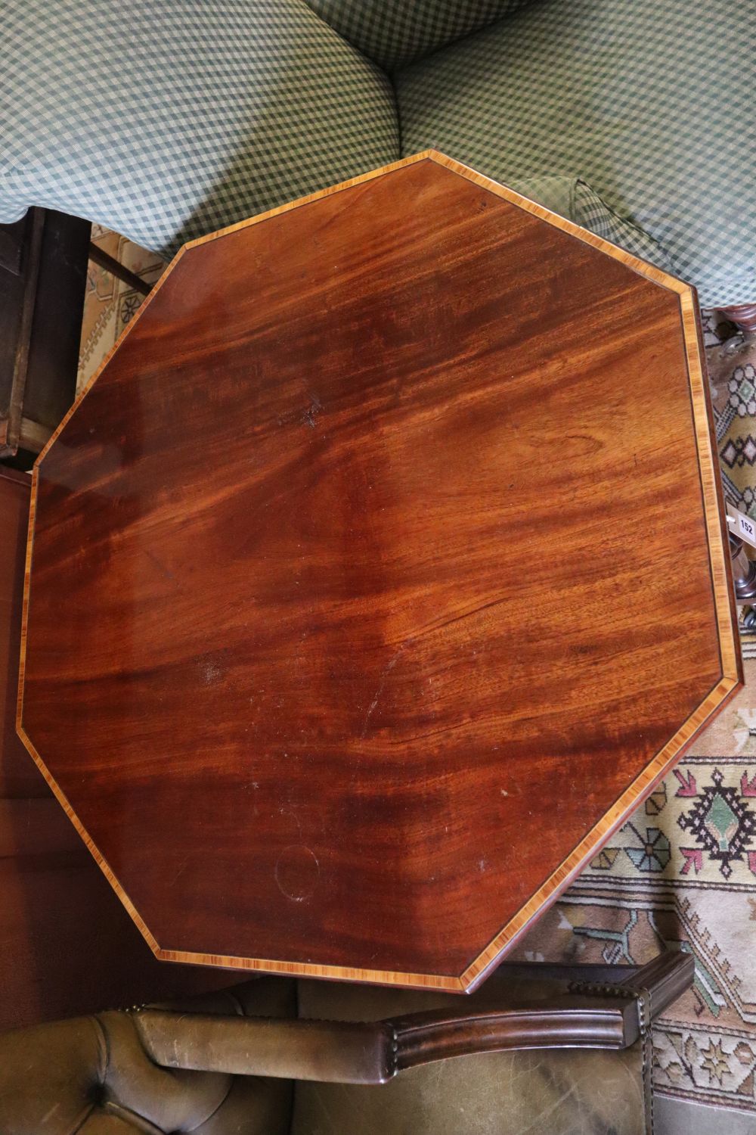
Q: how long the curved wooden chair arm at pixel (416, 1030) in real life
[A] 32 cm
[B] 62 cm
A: [B] 62 cm
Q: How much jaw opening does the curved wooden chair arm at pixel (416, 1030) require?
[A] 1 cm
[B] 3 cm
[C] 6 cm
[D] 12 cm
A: [C] 6 cm
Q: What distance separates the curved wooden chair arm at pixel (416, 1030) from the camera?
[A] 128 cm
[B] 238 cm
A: [A] 128 cm
